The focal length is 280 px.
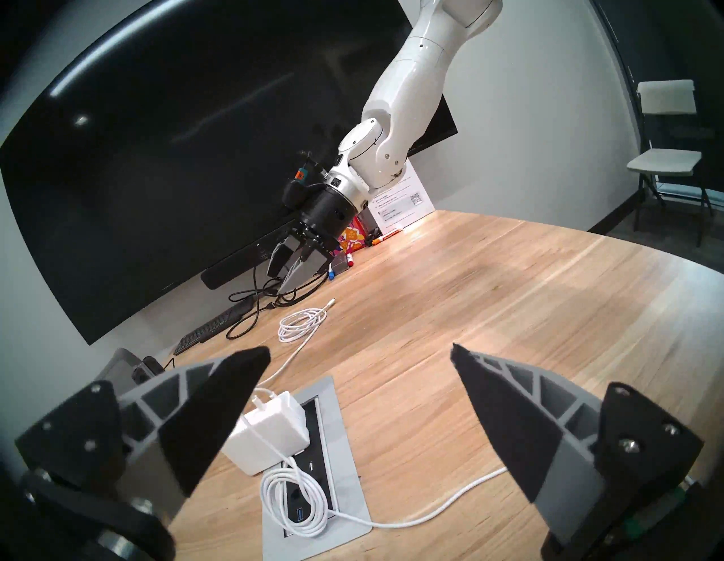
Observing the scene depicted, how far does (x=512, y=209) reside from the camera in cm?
132.7

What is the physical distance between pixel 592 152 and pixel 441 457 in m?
1.928

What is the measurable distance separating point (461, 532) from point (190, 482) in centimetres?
22.1

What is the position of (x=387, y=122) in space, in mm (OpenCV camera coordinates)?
(40, -230, 389)

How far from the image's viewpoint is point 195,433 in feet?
0.222

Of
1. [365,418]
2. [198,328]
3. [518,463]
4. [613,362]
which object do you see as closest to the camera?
[518,463]

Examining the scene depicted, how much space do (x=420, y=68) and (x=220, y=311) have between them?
1.083 metres

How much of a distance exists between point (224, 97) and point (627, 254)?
3.509 ft

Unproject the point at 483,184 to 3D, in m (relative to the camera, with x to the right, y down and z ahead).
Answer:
(0.580, -0.442, 1.247)

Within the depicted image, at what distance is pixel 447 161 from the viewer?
3.850 ft

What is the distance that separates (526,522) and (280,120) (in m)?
1.037

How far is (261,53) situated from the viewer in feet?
2.505

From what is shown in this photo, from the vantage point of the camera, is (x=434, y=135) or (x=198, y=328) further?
(x=198, y=328)

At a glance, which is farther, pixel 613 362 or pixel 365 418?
pixel 365 418

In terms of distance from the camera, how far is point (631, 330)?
0.804ft

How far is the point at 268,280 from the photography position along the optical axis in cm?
108.0

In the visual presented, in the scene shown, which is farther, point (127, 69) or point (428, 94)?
point (127, 69)

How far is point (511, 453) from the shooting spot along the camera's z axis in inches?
2.76

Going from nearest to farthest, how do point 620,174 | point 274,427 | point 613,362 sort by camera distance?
point 613,362, point 274,427, point 620,174

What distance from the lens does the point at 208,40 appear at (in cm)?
71.2

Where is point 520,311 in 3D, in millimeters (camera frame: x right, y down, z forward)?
(219, 45, 361)

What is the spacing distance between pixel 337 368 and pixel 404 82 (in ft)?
1.478

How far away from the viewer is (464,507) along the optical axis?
19.6 centimetres
